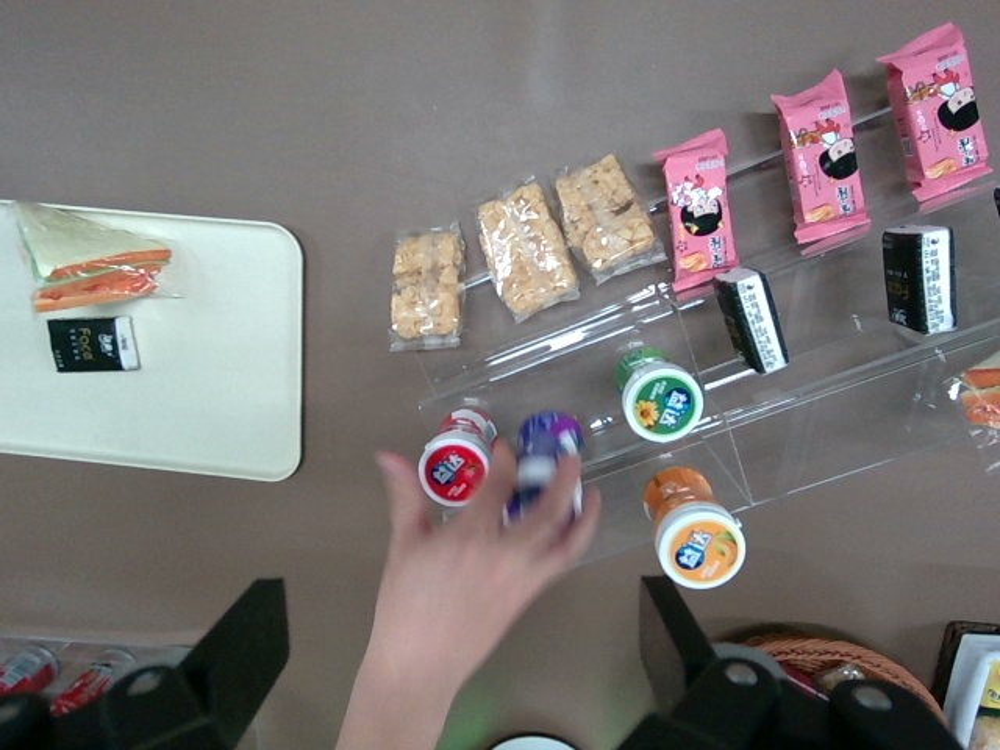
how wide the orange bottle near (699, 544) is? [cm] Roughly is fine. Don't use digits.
five centimetres

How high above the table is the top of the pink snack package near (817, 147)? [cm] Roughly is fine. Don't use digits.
seven centimetres

